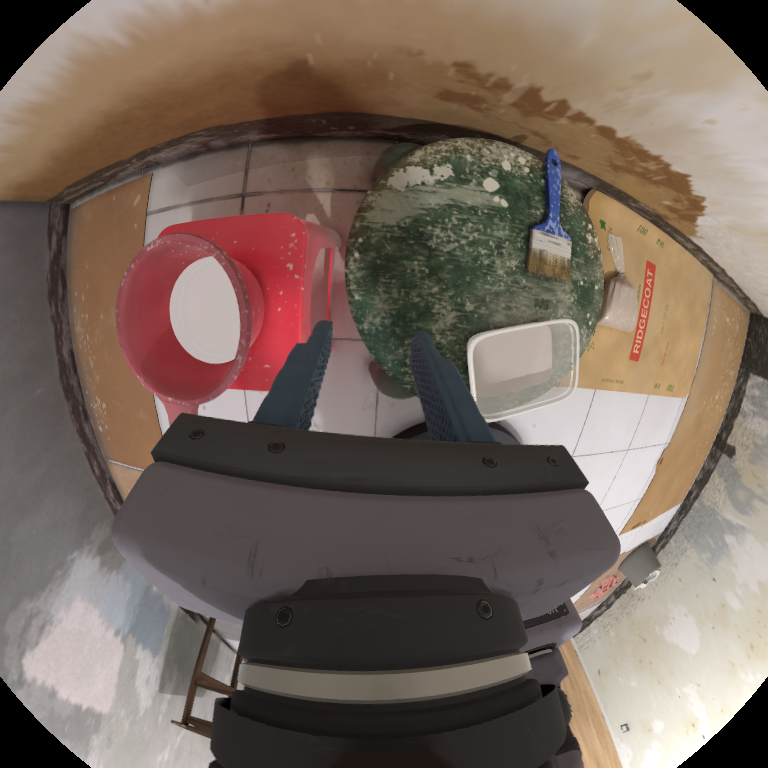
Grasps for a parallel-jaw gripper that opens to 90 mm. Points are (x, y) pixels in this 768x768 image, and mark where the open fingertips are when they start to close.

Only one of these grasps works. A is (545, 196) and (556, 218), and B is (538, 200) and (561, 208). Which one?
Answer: B

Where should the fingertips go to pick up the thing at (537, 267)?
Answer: [[535, 210], [563, 219]]

